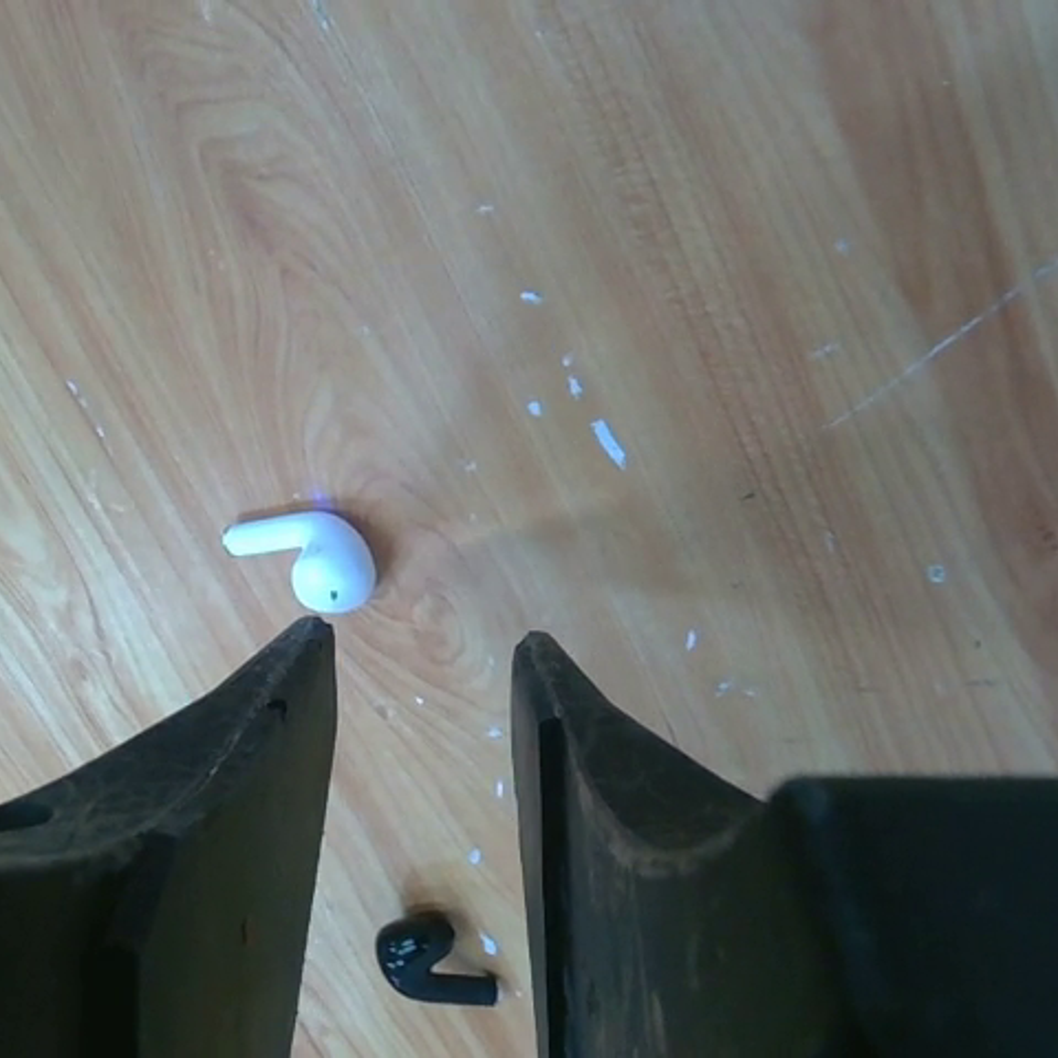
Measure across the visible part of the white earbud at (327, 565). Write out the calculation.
Real size ~ 2.5 cm
Endpoints: (262, 518), (370, 596)
Size in the image = sqrt((370 - 262)**2 + (596 - 518)**2) = 133 px
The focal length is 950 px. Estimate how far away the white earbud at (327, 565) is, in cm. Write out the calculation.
Distance from the camera = focal length * real size / size in the image = 950 * 2.5 / 133 = 17.9 cm
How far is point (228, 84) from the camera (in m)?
0.148
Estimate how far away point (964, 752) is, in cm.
15.7
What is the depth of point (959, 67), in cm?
11.7
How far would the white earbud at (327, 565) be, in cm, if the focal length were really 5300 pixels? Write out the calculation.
Distance from the camera = focal length * real size / size in the image = 5300 * 2.5 / 133 = 99.6 cm
